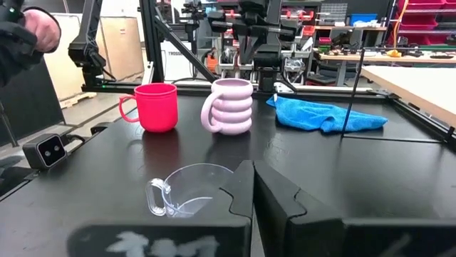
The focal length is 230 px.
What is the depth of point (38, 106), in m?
2.44
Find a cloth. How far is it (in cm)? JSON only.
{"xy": [304, 115], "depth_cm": 54.8}
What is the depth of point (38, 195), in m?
0.32
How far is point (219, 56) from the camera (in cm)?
260.9
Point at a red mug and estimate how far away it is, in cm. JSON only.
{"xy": [155, 95], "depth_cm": 45.2}
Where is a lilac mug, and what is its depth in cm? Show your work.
Pixel: (229, 102)
Opposite edges: (225, 133), (227, 78)
Apparent size = sqrt((227 - 225)^2 + (133 - 78)^2) = 55 px
Real size ≈ 11.9 cm
Distance = focal length * real size / apparent size = 230 * 11.9 / 55 = 49.8 cm
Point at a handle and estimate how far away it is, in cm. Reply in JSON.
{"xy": [214, 128], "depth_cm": 45.9}
